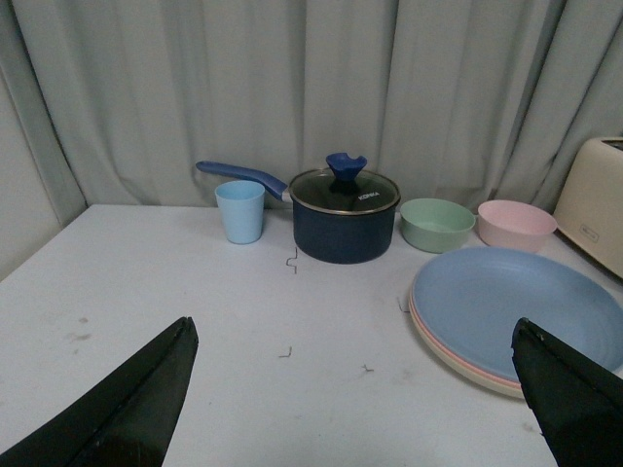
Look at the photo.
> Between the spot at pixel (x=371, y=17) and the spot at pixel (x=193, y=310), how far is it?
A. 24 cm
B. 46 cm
B
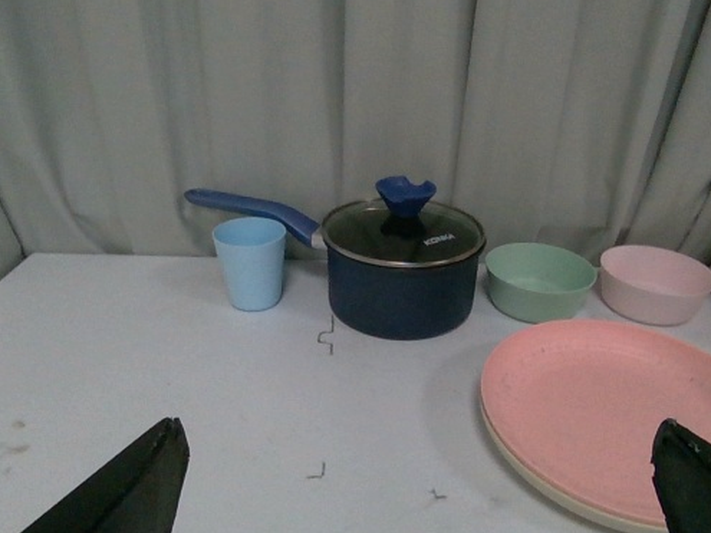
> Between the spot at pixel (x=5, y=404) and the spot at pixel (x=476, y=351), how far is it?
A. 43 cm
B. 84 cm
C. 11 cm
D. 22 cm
A
